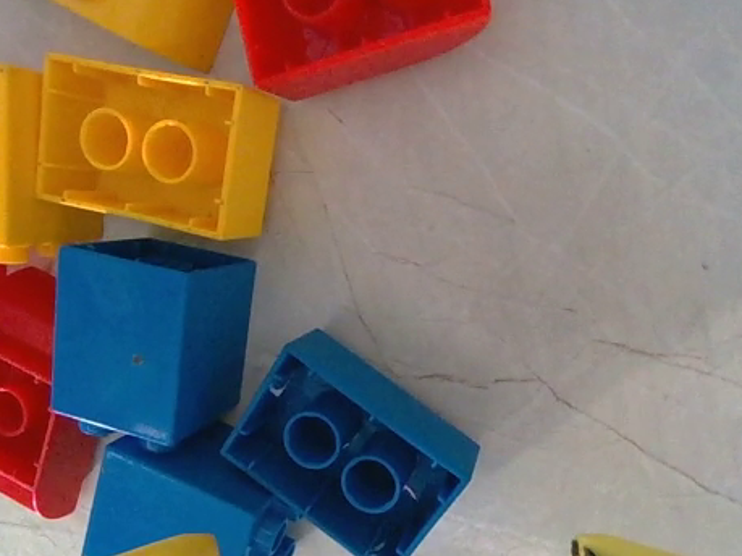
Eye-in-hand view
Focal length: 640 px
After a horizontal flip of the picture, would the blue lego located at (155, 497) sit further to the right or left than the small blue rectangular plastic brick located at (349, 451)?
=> right
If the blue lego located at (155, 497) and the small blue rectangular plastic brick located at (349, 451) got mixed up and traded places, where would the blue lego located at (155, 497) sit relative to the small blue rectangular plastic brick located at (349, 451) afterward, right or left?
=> right
